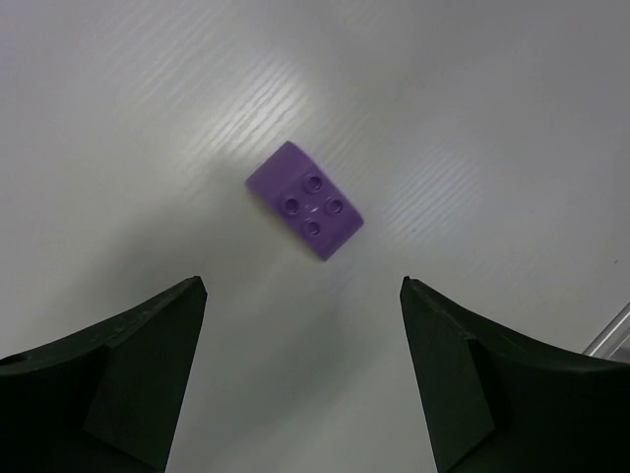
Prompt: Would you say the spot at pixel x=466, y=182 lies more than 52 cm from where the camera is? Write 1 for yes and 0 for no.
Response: 0

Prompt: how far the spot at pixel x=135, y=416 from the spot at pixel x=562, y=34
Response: 28.7 cm

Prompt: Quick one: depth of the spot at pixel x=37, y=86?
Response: 17.8 cm

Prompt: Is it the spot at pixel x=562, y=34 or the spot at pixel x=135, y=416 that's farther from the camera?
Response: the spot at pixel x=562, y=34

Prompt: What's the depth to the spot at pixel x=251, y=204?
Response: 20.7 cm

